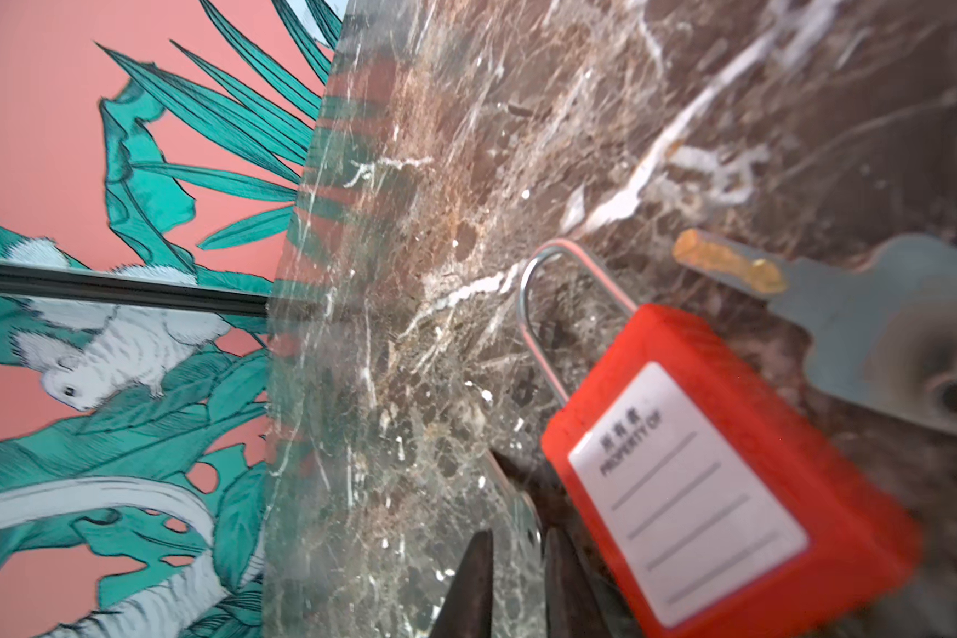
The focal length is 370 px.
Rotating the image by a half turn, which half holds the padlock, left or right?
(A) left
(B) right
(A) left
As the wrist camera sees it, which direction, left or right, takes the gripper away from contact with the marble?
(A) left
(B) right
(A) left
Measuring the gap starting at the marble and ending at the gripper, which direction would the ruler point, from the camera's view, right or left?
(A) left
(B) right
(A) left
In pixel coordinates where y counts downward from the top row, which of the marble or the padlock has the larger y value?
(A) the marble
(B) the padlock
(B) the padlock
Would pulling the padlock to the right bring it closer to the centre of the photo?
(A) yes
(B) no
(B) no
